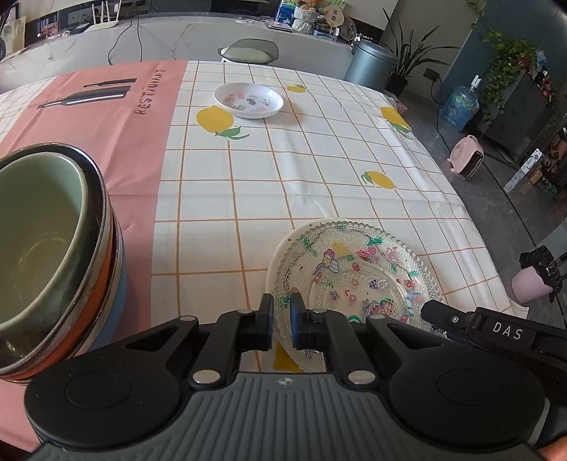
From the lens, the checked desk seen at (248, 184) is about twenty-four centimetres away.
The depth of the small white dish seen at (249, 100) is thirty-three centimetres.
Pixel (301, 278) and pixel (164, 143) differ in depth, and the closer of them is pixel (301, 278).
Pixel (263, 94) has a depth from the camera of thirty-five centimetres.
